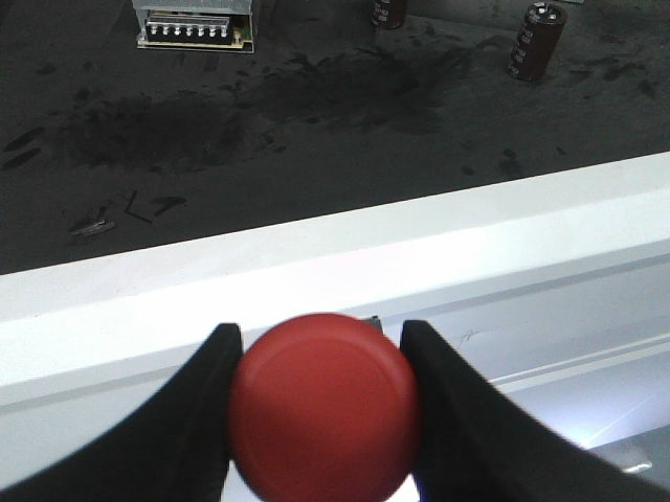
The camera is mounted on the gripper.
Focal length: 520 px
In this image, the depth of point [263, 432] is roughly 9.2 centimetres.
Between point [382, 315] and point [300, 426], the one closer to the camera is point [300, 426].
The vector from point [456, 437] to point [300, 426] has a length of 2.8 centimetres.
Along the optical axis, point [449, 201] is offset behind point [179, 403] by 22.0 centimetres.
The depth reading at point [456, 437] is 8.0 centimetres.
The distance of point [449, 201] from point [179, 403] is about 24.5 centimetres.
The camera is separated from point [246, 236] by 28.1 centimetres.
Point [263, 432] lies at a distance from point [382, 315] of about 18.9 centimetres.
